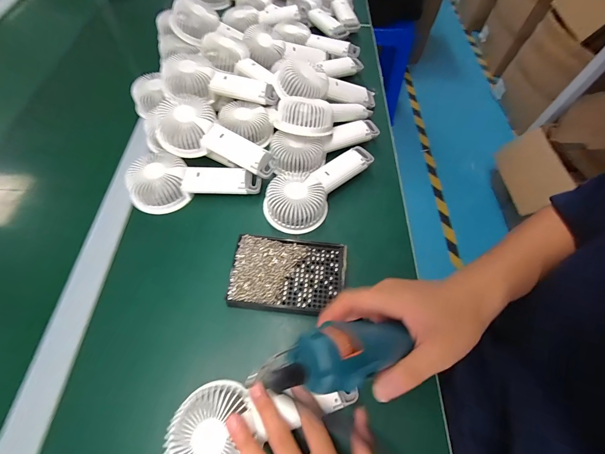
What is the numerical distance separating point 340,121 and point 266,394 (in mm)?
393

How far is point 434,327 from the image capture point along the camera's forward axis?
22.6 cm

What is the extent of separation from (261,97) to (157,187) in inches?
8.23

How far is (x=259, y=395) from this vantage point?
26.6 cm

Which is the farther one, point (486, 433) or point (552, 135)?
point (552, 135)

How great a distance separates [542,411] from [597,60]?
1.202 m

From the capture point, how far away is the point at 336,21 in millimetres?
609

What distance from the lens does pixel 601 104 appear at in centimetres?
92.7

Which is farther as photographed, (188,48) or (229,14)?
(229,14)

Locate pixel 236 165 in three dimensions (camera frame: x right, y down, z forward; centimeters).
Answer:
(-9.5, -9.0, 41.2)

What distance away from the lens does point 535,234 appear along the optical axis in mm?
324

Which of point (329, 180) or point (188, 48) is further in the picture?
point (188, 48)

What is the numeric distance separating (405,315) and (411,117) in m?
1.510

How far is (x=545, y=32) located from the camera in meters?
1.292

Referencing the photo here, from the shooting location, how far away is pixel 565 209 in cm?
29.9

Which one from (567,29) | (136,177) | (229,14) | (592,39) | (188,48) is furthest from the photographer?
(567,29)

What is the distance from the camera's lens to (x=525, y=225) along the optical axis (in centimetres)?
34.4

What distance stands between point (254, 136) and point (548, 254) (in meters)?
0.400

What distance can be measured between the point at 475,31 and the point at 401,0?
116.6cm

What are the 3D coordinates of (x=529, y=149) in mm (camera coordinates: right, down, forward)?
(938, -318, 1172)

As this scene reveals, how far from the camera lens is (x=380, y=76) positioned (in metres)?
0.563

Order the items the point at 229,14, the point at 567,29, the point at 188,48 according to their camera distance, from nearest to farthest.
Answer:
the point at 188,48 → the point at 229,14 → the point at 567,29

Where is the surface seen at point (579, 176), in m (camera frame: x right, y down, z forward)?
(1.044, -0.192, 1.072)
